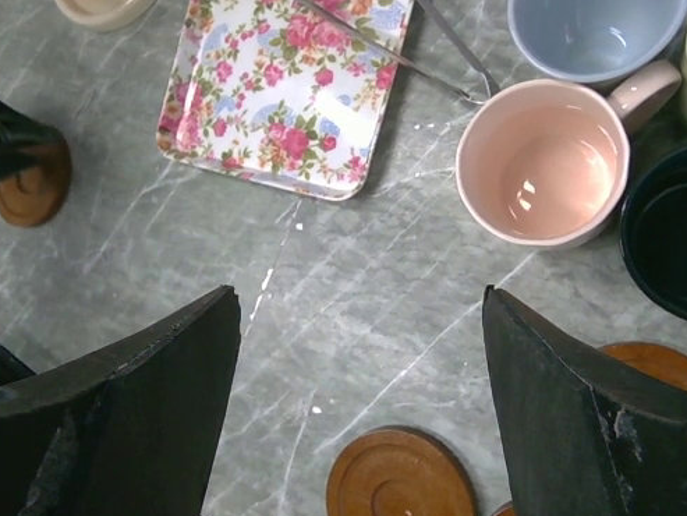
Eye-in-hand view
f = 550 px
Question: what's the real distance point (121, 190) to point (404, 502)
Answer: Around 376 mm, point to point.

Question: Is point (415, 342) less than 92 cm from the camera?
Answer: Yes

